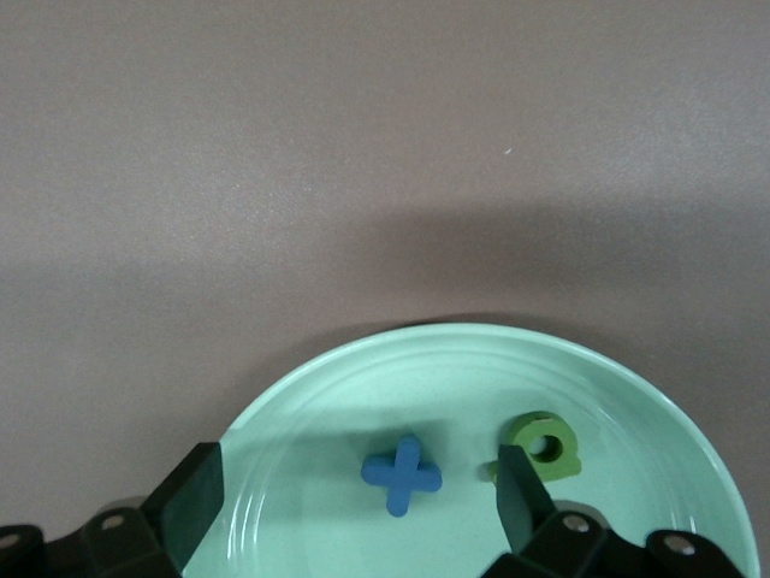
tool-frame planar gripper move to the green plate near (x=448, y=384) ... right 3.2 centimetres, up 2.8 centimetres
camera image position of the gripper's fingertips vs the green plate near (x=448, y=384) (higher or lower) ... lower
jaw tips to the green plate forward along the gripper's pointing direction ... 1.2 centimetres
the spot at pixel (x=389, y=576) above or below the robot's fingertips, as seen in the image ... below
